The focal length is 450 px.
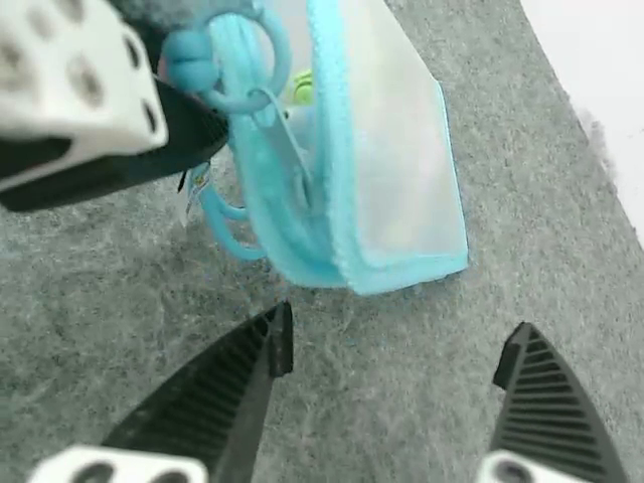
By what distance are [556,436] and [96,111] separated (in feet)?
0.318

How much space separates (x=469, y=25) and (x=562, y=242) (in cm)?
17.8

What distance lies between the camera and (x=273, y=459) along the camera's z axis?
20.9 cm

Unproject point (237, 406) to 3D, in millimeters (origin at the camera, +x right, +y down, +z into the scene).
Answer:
(-19, 34, 94)

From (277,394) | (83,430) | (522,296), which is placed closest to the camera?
(83,430)

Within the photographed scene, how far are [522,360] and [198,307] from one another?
0.151m

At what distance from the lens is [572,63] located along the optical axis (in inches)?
15.02

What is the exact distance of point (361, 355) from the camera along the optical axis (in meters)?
0.241

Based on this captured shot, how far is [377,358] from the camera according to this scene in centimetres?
24.4

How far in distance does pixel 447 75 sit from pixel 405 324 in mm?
184

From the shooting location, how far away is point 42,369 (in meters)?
0.185

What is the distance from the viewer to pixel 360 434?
229 millimetres

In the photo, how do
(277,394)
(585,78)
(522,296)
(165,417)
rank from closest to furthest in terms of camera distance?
(165,417)
(277,394)
(522,296)
(585,78)

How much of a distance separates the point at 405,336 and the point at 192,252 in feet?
0.405

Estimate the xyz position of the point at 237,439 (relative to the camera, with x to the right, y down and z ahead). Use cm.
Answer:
(-1.8, 3.7, 8.6)

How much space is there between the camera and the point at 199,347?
21.0cm

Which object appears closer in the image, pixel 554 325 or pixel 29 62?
pixel 29 62

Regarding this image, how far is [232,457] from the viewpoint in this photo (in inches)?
3.27

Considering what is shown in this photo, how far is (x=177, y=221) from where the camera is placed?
8.71 inches

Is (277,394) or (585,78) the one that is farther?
(585,78)

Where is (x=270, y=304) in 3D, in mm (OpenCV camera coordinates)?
(-31, 31, 228)

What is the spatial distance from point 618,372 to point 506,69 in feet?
0.773

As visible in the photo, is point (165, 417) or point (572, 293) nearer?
point (165, 417)
